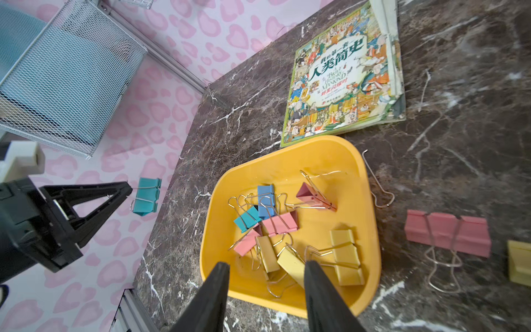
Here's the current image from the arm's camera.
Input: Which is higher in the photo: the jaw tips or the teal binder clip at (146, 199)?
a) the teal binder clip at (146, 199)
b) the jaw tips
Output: a
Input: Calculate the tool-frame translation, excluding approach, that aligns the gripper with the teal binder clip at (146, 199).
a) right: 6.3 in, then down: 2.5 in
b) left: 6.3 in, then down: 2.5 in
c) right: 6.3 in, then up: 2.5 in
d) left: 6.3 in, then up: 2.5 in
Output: b
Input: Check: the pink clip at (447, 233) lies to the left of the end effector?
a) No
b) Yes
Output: a
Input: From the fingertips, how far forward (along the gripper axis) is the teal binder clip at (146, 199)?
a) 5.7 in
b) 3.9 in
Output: a
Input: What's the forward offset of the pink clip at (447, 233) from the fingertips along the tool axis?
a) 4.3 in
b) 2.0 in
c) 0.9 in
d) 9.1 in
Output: b
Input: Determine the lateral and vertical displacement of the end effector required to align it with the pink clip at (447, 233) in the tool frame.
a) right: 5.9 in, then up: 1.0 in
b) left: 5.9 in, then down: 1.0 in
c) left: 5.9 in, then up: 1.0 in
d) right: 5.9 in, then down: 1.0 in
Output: d
